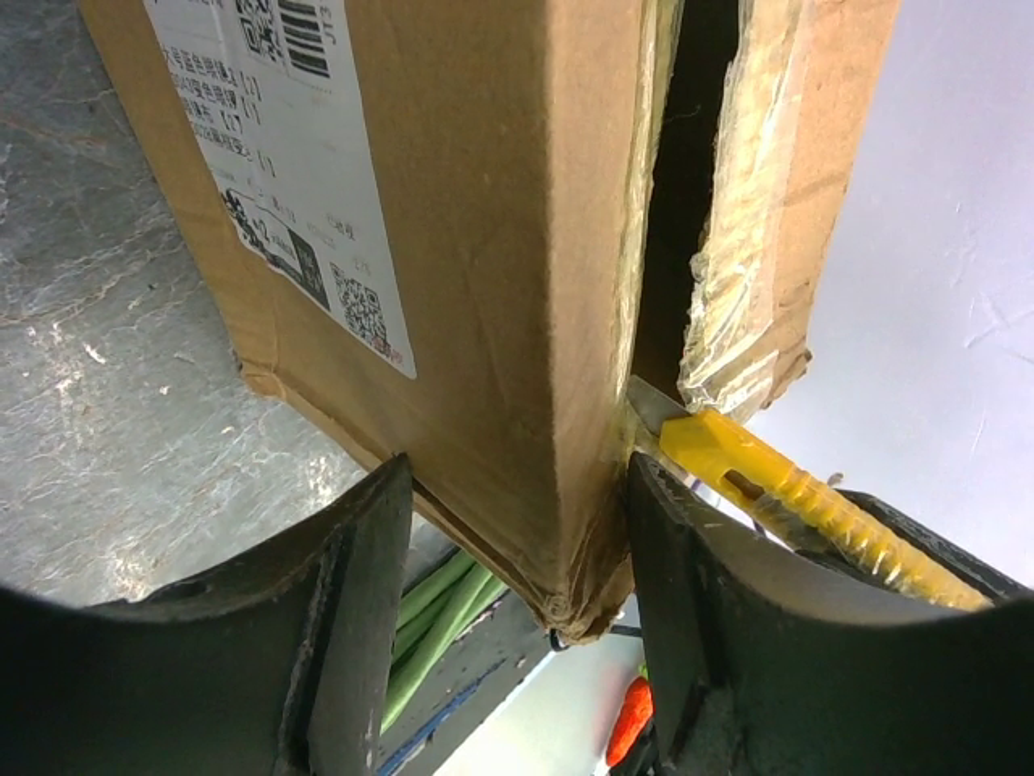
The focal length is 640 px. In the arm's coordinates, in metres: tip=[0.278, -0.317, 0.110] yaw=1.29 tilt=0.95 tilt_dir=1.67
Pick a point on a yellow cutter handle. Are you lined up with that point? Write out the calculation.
Yellow cutter handle: pixel (705, 443)
Spot straight below the gripper: (265, 346)
Offset right in the image ≈ 0.025 m
Offset up in the image ≈ 0.009 m, after correcting for the viewing angle (in raw pixels, the point is below the landing spot)
Image right, in the arm's axes = (cos(yaw), sin(yaw)) = (cos(1.29), sin(1.29)) = (0.277, 0.961)
Image up, in the arm's axes = (-sin(yaw), cos(yaw)) = (-0.961, 0.277)
Move = offset right * image right + offset up * image up = 0.025 * (0.277, 0.961) + 0.009 * (-0.961, 0.277) = (-0.002, 0.027) m
Goal = tip + move = (0.278, -0.317) + (-0.002, 0.027) = (0.276, -0.290) m
Length of the move = sqrt((-0.002)^2 + 0.027^2) = 0.027 m
Lined up (within 0.02 m)? 0.027 >= 0.02, so no
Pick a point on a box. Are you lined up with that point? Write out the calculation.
Box: pixel (404, 181)
Spot straight below the gripper: (265, 346)
Offset right in the image ≈ -0.032 m, after correcting for the viewing angle (in raw pixels, the point is right of the landing spot)
Offset up in the image ≈ 0.075 m
Image right, in the arm's axes = (cos(yaw), sin(yaw)) = (cos(1.29), sin(1.29)) = (0.277, 0.961)
Image up, in the arm's axes = (-sin(yaw), cos(yaw)) = (-0.961, 0.277)
Move = offset right * image right + offset up * image up = -0.032 * (0.277, 0.961) + 0.075 * (-0.961, 0.277) = (-0.081, -0.010) m
Goal = tip + move = (0.278, -0.317) + (-0.081, -0.010) = (0.197, -0.327) m
Length of the move = sqrt((-0.081)^2 + (-0.010)^2) = 0.082 m
Lined up (within 0.02 m)? 0.082 >= 0.02, so no
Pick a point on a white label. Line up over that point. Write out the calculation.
White label: pixel (264, 68)
Spot straight below the gripper: (265, 346)
Offset right in the image ≈ -0.032 m
Offset up in the image ≈ 0.088 m
Image right, in the arm's axes = (cos(yaw), sin(yaw)) = (cos(1.29), sin(1.29)) = (0.277, 0.961)
Image up, in the arm's axes = (-sin(yaw), cos(yaw)) = (-0.961, 0.277)
Move = offset right * image right + offset up * image up = -0.032 * (0.277, 0.961) + 0.088 * (-0.961, 0.277) = (-0.093, -0.006) m
Goal = tip + move = (0.278, -0.317) + (-0.093, -0.006) = (0.185, -0.323) m
Length of the move = sqrt((-0.093)^2 + (-0.006)^2) = 0.093 m
Already lined up (within 0.02 m)? 0.093 >= 0.02, so no
